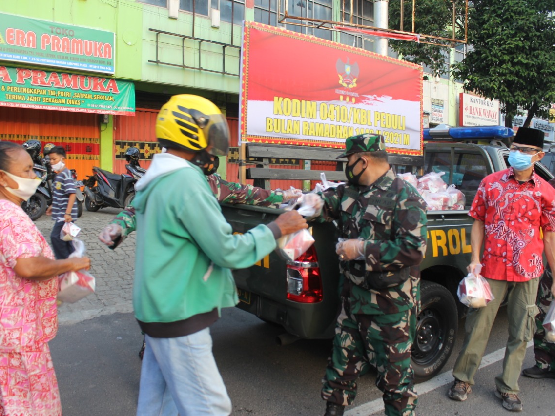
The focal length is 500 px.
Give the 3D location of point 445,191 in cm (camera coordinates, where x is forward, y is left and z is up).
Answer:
(454, -152, 15)

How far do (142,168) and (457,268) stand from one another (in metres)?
8.26

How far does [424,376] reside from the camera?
3736 millimetres

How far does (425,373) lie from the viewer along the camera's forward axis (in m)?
3.74

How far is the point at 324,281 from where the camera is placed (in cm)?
318

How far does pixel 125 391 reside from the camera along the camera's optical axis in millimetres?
3541

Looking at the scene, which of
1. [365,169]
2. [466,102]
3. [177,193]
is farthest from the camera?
[466,102]

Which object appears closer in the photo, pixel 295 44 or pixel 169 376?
pixel 169 376

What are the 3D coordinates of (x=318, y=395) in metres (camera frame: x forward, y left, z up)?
(3.56, -0.30, -1.34)

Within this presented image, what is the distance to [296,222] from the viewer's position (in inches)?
85.5

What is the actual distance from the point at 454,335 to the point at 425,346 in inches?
10.9

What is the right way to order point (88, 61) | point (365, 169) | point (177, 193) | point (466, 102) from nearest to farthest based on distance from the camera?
1. point (177, 193)
2. point (365, 169)
3. point (88, 61)
4. point (466, 102)

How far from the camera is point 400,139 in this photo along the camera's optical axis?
20.0 ft

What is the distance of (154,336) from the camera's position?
2.04 metres

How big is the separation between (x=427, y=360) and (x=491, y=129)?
2.73m

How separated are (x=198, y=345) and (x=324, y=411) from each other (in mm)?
1584

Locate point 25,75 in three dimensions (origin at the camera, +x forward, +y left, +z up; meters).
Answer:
(10.48, 5.41, 2.85)

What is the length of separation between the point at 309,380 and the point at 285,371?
0.77 ft

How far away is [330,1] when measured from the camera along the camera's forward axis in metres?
15.8

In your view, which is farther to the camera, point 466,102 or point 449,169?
point 466,102

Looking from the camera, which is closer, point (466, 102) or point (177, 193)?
point (177, 193)

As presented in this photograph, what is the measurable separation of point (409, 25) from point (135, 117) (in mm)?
7312

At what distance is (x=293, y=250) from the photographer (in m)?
2.29
